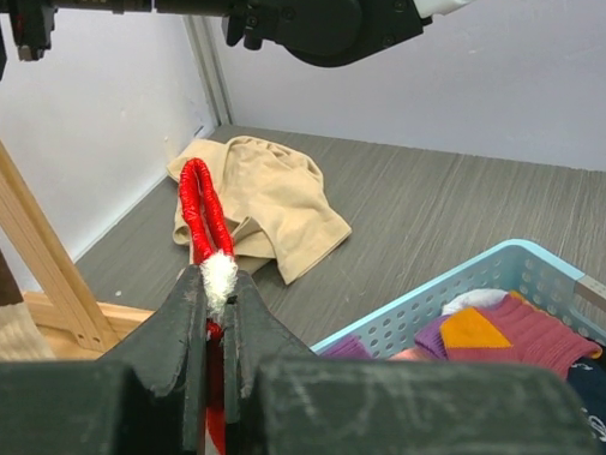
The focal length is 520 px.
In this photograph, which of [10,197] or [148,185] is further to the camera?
[148,185]

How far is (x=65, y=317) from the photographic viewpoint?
0.523m

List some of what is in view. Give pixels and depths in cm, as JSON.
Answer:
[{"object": "red sock", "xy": [199, 205], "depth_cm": 14.8}]

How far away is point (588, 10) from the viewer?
23.66 inches

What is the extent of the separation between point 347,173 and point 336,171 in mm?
17

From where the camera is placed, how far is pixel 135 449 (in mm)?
39

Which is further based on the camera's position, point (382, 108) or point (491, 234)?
point (382, 108)

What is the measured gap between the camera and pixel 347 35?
24.4 cm

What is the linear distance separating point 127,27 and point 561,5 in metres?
0.547

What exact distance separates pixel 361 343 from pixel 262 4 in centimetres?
29.6

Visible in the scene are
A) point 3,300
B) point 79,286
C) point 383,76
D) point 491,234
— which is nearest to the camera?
point 3,300

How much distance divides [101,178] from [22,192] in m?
0.322

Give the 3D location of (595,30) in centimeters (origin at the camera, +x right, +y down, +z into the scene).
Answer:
(31.4, -21.5, 61.0)

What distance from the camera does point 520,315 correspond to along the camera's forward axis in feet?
1.433

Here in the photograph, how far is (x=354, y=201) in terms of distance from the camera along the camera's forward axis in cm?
70.1

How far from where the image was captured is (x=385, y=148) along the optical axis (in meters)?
0.785

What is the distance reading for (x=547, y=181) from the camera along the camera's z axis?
2.213 ft

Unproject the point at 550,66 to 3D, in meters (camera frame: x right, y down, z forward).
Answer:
(0.286, -0.189, 0.653)
